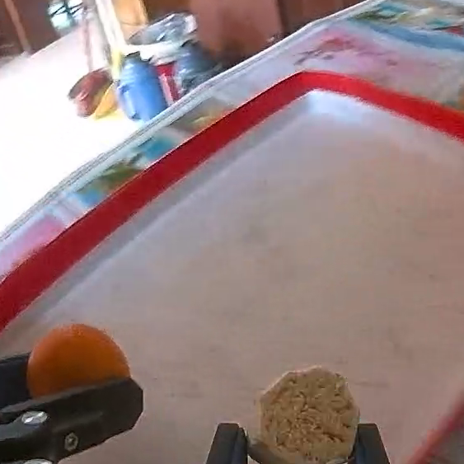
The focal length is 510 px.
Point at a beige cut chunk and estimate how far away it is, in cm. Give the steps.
Location: (308, 423)
Endpoints: (256, 412), (356, 432)
Span in the image = √((356 − 256)² + (432 − 412)²) = 102 px
Real span ≈ 2.4 cm
Distance from the camera = focal length × real span ÷ span in the image = 510 × 2.4 ÷ 102 = 12.0 cm
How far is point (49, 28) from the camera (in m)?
3.005
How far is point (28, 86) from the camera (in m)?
2.510
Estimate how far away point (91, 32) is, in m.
1.954
